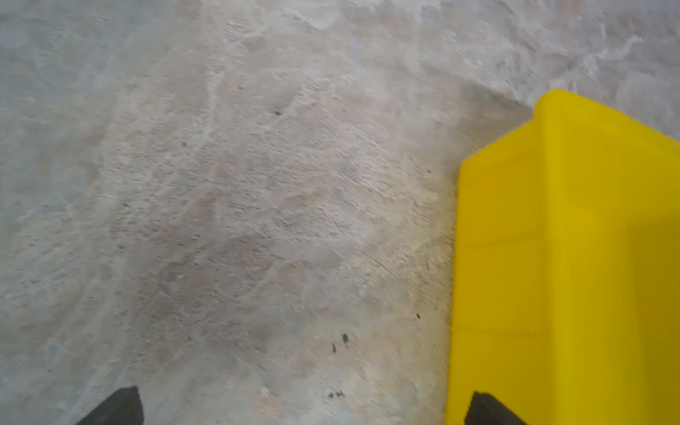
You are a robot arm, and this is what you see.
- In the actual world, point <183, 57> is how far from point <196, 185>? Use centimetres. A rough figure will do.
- 7 centimetres
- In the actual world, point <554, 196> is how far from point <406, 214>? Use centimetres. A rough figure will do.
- 8 centimetres
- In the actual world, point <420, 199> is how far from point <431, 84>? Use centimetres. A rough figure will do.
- 8 centimetres
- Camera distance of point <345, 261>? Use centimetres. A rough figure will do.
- About 20 centimetres from the camera.
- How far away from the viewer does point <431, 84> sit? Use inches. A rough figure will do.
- 10 inches, roughly.
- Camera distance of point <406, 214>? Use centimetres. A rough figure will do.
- 22 centimetres from the camera.
